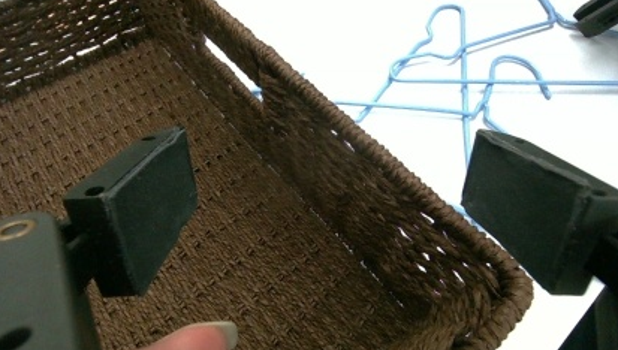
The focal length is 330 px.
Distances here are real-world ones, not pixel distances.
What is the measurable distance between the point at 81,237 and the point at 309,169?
0.450ft

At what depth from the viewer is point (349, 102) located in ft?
0.964

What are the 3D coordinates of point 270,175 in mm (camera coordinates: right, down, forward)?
(-30, 1, 249)

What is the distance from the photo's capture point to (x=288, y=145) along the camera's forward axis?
196 millimetres

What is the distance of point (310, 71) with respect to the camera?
31.6 centimetres

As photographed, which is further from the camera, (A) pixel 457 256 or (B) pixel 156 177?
(A) pixel 457 256

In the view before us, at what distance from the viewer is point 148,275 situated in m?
0.075

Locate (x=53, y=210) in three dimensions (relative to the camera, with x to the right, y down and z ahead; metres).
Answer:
(-0.185, 0.025, 0.233)

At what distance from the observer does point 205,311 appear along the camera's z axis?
0.199 m

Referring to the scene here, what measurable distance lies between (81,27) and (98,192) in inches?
12.43

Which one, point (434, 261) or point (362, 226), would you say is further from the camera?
point (362, 226)

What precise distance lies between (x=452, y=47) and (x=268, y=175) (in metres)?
0.243

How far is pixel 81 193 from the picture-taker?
2.48 inches

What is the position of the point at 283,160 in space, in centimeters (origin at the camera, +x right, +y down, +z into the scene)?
(-1.7, -1.0, 22.1)

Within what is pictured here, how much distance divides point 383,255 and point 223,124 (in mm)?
175

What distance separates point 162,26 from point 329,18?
17.5cm

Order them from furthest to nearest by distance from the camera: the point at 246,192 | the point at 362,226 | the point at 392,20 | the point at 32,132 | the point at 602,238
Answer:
the point at 392,20, the point at 32,132, the point at 246,192, the point at 362,226, the point at 602,238

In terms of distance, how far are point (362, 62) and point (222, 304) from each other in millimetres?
253

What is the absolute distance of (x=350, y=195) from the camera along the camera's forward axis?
162 mm

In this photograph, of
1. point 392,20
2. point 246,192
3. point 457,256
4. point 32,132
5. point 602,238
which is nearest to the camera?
point 602,238

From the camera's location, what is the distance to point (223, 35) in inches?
6.93

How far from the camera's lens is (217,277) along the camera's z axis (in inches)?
8.29

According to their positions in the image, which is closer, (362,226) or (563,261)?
(563,261)
